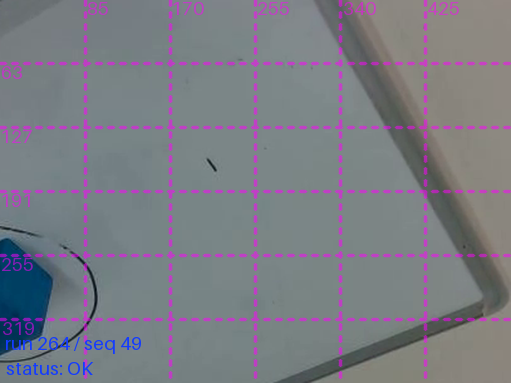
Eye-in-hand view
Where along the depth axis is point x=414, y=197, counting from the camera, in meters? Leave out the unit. 0.515
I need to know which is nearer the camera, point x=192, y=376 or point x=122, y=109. point x=122, y=109
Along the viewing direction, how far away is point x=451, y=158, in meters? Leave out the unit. 0.496
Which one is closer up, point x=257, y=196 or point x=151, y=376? point x=257, y=196
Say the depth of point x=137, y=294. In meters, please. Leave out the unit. 0.558
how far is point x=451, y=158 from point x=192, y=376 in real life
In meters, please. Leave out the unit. 0.279
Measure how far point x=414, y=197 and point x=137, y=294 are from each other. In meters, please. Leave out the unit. 0.209
